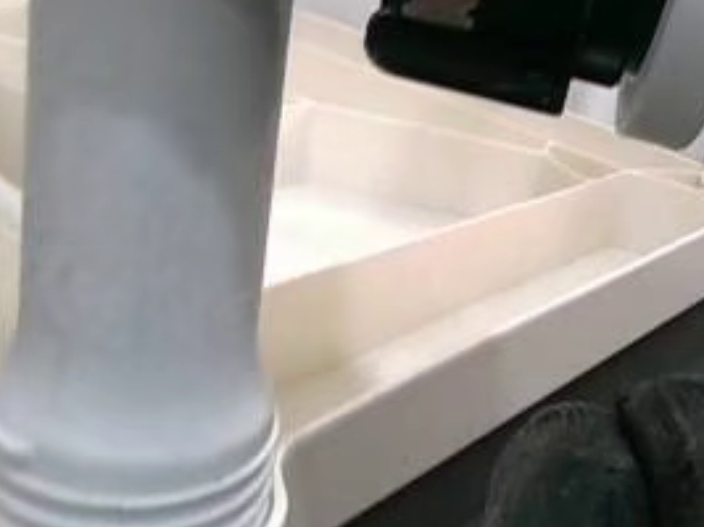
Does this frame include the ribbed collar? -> Yes
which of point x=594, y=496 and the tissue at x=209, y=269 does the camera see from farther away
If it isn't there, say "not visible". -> not visible
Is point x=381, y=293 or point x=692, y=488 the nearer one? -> Point x=692, y=488
